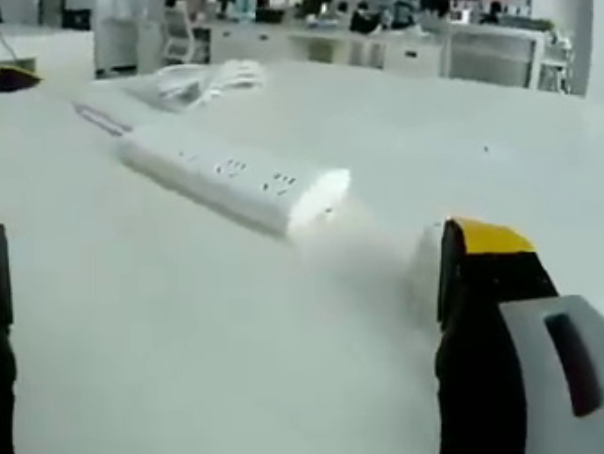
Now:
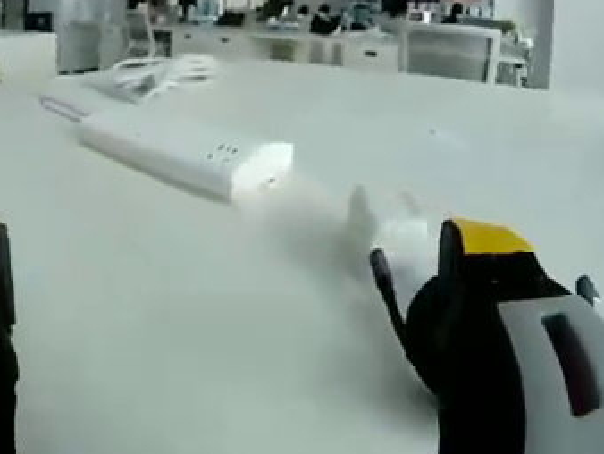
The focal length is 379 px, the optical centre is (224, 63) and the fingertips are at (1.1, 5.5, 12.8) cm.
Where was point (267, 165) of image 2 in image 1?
[323, 194]
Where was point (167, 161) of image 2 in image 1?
[219, 190]
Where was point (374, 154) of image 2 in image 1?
[428, 177]
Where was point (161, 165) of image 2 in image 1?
[213, 194]
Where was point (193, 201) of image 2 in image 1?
[246, 234]
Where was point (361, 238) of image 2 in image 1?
[426, 282]
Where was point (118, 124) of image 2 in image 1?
[164, 141]
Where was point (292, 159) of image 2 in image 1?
[348, 187]
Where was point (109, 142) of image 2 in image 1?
[156, 164]
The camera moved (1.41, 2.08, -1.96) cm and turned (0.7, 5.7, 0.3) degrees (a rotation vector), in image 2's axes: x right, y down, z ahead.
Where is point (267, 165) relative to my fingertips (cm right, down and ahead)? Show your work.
Same point in image 1: (323, 194)
Lens distortion: too large to triangulate
Depth ≈ 29.2 cm
Right of the camera ≈ 3.4 cm
Down from the camera ≈ 8.1 cm
Offset = (right, down, depth) - fingertips = (3.4, 8.1, 29.2) - (1.1, 5.5, 12.8) = (2.3, 2.6, 16.4) cm
Between the fingers? no
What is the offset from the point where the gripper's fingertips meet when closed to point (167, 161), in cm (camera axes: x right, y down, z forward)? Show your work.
Same point in image 1: (219, 190)
Lens distortion: small
Corrected for the turn = (219, 190) rotated by (-0.7, -5.7, -0.3) degrees = (182, 196)
Shift in y = 196 - 161 = 35 px
Pixels from centre = 196 - 63 = 133 px
Depth = (focal length * move down - pixels from centre * move ahead) / shift = (379 * 2.08 - 133 * (-1.96)) / 35 = (788.32 - (-260.68)) / 35 = 1049 / 35 = 30.0 cm
Right of the camera ≈ -4.7 cm
Down from the camera ≈ 8.0 cm
Offset = (right, down, depth) - fingertips = (-4.7, 8.0, 30.0) - (1.1, 5.5, 12.8) = (-5.8, 2.5, 17.2) cm
Between the fingers? no
